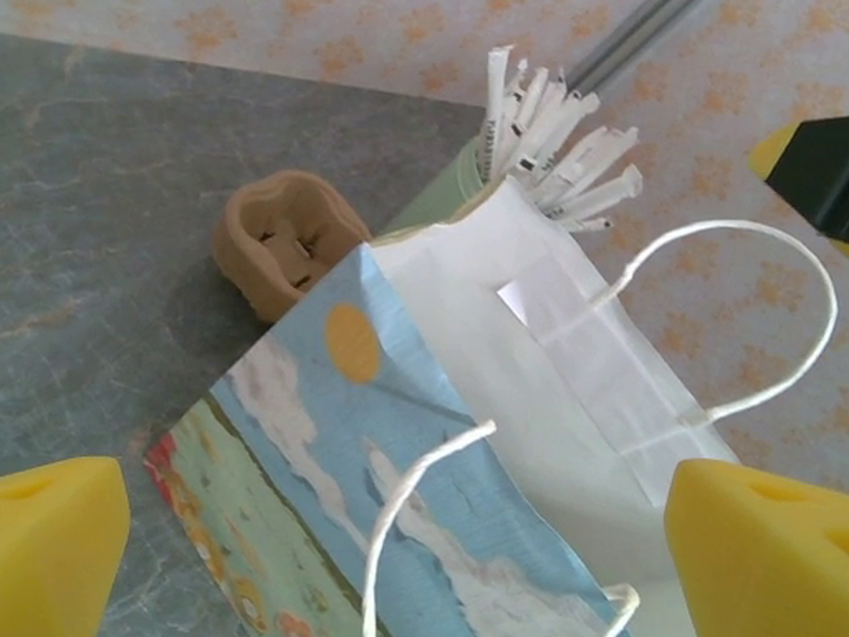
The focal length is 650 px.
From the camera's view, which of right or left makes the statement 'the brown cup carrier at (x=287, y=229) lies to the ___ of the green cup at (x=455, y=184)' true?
left
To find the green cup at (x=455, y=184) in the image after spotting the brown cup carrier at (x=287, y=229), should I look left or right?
right
